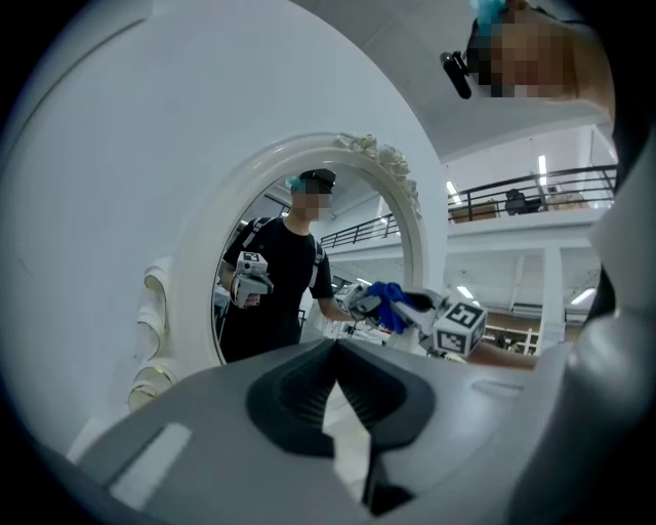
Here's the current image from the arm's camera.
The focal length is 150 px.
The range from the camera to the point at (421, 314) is 27.8 centimeters.
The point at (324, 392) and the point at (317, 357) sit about 3.6 centimeters from each other.
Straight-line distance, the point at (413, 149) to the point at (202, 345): 80.7 centimeters.
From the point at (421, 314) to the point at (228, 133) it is 46.6 centimeters.
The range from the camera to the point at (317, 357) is 8.4 centimeters.
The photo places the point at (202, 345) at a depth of 15.4 centimeters.
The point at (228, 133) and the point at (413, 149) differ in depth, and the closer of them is the point at (228, 133).
